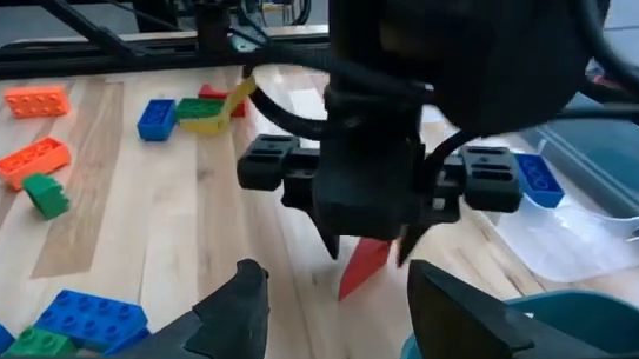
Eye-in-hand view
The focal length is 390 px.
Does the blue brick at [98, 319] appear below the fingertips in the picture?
yes
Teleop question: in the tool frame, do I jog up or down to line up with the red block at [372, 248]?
down
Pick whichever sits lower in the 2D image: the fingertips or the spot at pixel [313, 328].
the spot at pixel [313, 328]
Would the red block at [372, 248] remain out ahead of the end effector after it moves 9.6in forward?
no
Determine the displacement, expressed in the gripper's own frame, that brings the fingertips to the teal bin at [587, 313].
6.0in right / 2.8in down / 3.4in forward
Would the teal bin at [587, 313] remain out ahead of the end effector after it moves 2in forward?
yes
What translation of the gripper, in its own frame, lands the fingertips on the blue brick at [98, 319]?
5.9in left / 4.0in down / 4.8in forward
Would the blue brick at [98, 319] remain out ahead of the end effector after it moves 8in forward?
no
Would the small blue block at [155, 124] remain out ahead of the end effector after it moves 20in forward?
no
